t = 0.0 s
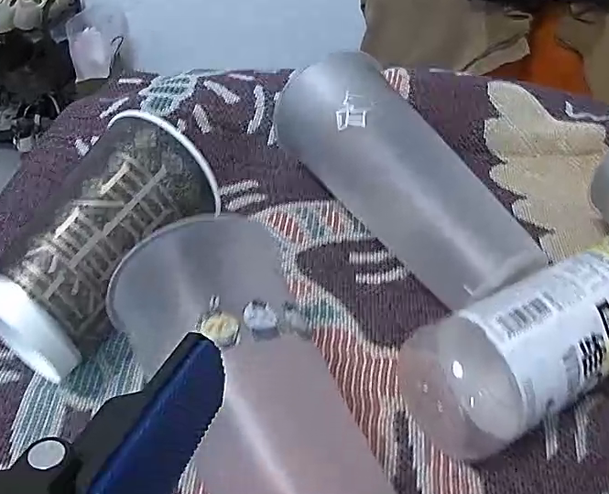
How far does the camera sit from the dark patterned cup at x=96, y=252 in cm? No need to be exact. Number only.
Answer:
27
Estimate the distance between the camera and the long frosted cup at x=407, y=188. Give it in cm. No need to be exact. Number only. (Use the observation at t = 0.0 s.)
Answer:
31
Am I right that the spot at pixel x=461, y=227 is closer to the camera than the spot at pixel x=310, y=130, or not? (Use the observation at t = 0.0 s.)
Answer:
Yes.
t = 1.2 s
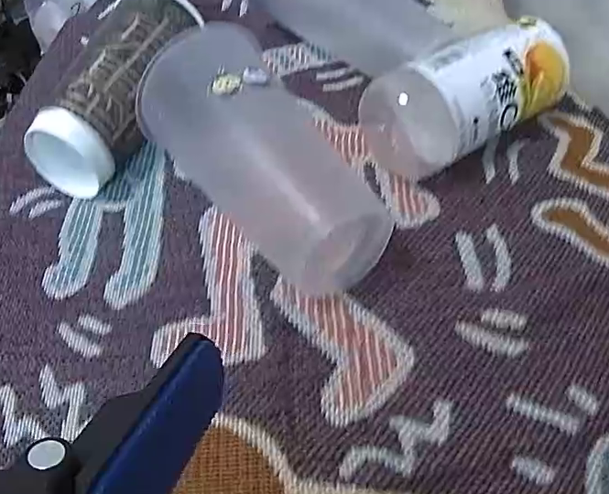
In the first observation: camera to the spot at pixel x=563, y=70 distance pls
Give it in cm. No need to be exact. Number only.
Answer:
81
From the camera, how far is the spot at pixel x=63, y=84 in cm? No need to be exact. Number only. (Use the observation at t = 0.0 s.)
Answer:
165
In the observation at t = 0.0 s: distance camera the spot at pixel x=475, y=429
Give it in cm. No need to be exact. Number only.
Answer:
22
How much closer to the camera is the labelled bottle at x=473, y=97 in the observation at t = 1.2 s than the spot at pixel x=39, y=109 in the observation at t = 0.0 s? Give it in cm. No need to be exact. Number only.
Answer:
141
